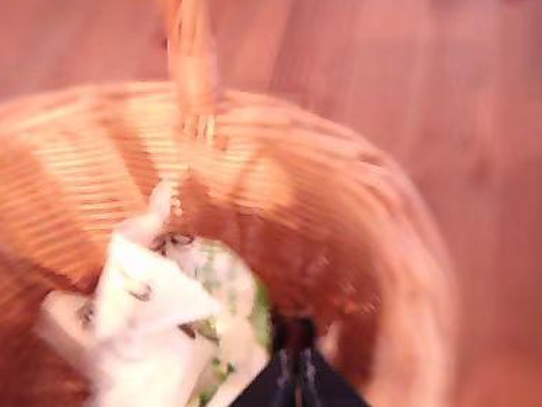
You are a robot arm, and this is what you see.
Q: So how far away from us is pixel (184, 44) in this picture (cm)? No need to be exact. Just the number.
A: 29
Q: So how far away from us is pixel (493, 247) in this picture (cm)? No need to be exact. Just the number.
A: 39
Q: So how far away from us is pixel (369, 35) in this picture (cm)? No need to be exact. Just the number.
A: 53
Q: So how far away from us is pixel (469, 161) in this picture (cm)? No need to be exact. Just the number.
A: 43
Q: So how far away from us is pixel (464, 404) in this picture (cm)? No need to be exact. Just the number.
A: 34
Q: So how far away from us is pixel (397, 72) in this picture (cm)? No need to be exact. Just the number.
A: 50
